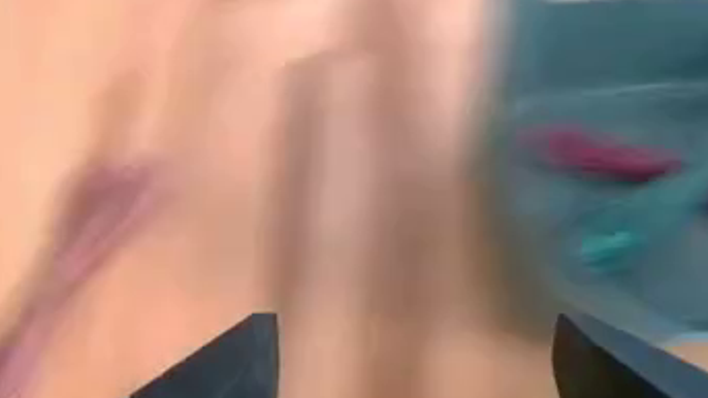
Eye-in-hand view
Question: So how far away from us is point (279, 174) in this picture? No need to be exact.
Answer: 37 cm

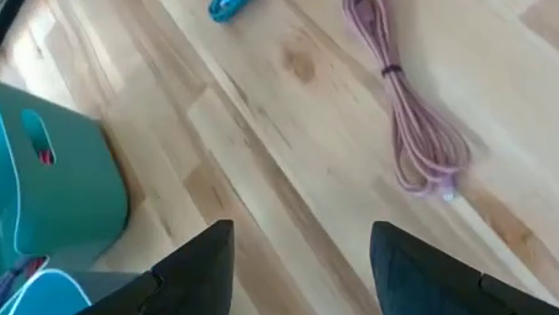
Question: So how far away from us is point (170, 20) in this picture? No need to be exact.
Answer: 41 cm

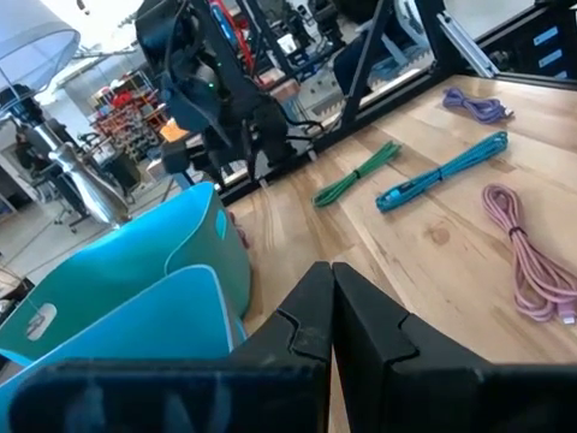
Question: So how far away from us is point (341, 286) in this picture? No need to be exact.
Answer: 9 cm

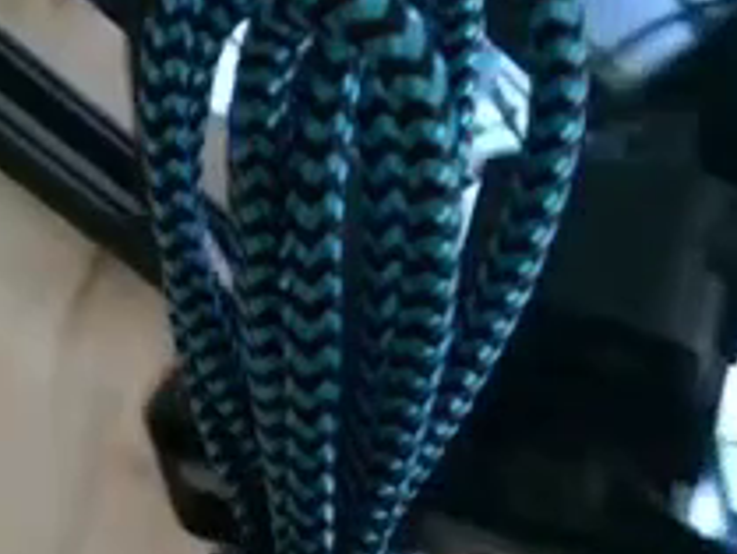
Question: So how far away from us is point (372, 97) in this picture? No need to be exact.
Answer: 9 cm

